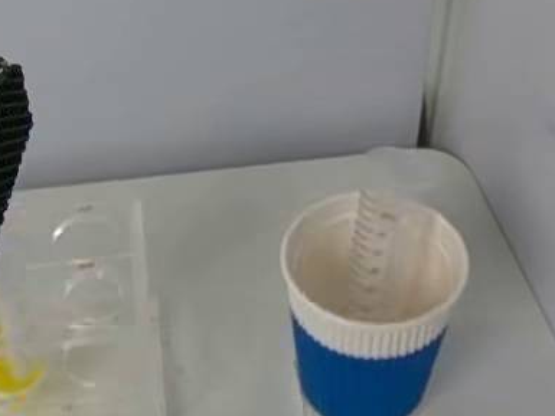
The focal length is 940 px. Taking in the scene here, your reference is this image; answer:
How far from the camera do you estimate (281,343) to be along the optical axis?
1.561ft

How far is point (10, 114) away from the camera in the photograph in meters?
0.12

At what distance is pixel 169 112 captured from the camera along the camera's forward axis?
1.839 ft

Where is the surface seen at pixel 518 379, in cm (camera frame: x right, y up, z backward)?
(11.7, -8.2, -46.0)

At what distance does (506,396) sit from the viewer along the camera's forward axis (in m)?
0.45

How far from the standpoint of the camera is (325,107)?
0.58 metres

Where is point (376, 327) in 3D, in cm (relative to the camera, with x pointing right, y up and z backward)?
(3.9, -4.5, -36.7)

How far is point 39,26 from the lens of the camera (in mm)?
506

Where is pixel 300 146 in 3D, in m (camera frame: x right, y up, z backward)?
(0.015, 0.041, -0.599)

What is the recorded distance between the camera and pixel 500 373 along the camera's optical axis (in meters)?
0.46

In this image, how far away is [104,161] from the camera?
1.879ft

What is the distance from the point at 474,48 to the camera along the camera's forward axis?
528mm
